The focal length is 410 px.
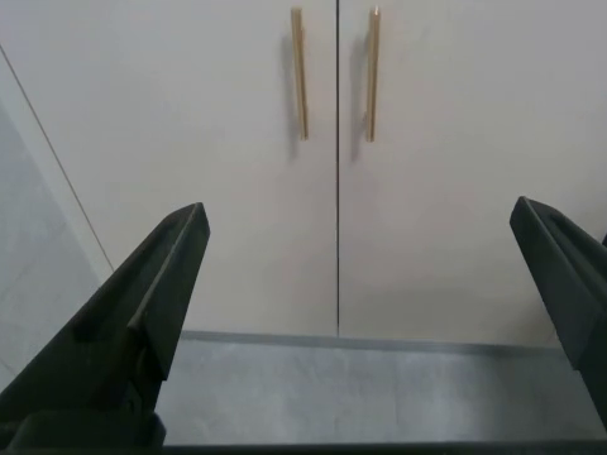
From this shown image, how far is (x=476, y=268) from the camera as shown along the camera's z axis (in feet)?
2.056

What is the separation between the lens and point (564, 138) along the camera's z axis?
1.562ft

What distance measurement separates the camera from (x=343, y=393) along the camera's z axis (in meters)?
0.794

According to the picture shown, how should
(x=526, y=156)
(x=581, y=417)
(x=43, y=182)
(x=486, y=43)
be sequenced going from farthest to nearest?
(x=581, y=417)
(x=43, y=182)
(x=526, y=156)
(x=486, y=43)

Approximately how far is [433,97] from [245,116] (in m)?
0.224

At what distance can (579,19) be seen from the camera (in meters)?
0.393

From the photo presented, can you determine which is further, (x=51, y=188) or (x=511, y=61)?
(x=51, y=188)

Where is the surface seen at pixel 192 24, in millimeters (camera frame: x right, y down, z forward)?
(-117, -216, 437)

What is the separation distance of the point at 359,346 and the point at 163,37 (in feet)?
2.196

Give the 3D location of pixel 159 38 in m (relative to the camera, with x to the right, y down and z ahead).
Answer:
(-0.156, -0.206, 0.449)

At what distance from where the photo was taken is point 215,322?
0.766m

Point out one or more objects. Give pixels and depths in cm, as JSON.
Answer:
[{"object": "cabinet doors", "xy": [459, 164], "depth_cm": 51.4}]

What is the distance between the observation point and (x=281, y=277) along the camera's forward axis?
673mm

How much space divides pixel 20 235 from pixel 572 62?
0.714m

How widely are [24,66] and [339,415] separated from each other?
0.733 metres

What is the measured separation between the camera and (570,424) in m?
0.729

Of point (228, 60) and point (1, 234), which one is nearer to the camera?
point (228, 60)

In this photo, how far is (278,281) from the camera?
0.680 meters
